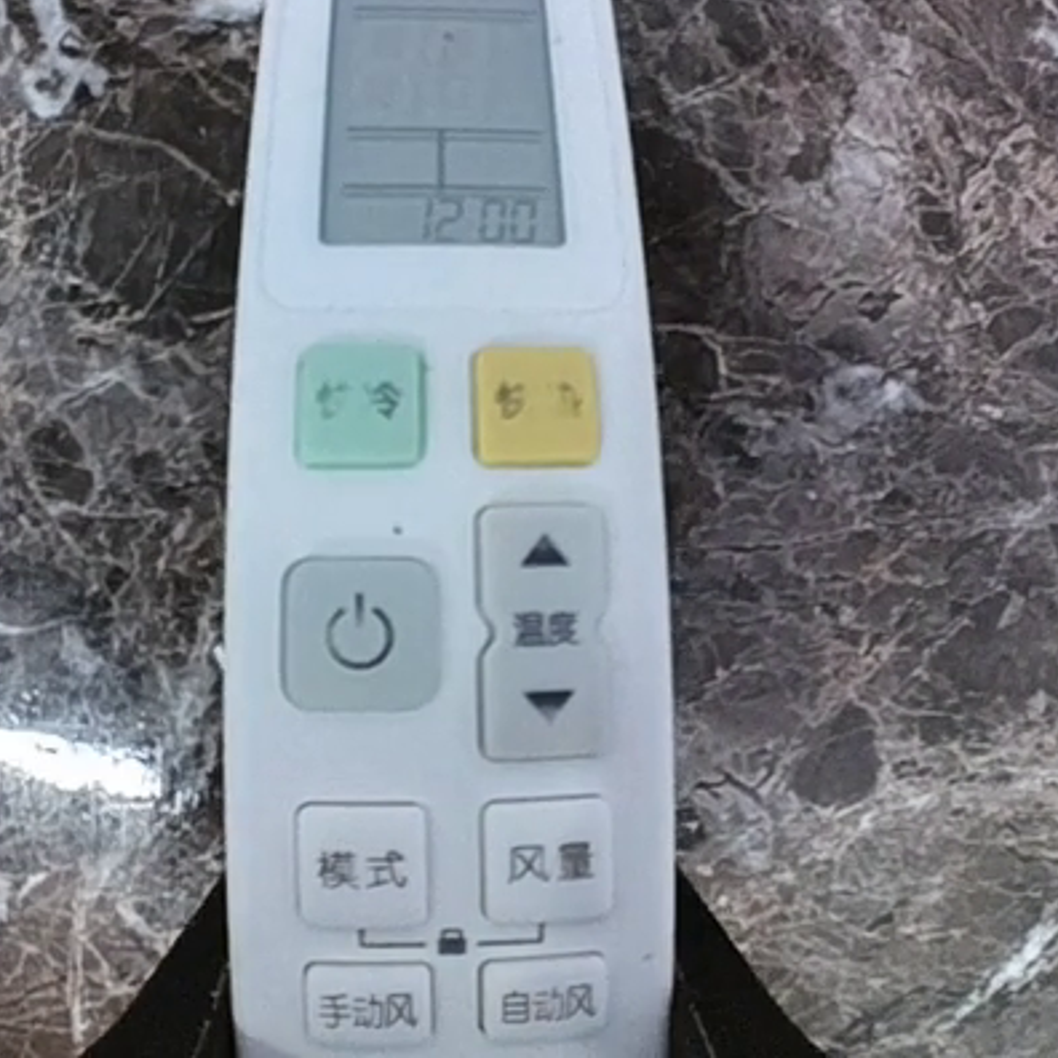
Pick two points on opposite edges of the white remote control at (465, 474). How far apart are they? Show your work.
Real span ≈ 3.5 cm
Opposite edges: (231, 474), (658, 474)
Span in the image = 658 - 231 = 427 px
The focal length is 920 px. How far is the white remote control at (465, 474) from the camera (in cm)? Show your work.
Distance = focal length * real span / span in the image = 920 * 3.5 / 427 = 7.5 cm
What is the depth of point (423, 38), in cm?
8.1
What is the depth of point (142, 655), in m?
0.110
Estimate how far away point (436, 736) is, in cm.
6.9
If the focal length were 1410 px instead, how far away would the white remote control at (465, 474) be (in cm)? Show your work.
Distance = focal length * real span / span in the image = 1410 * 3.5 / 427 = 11.6 cm
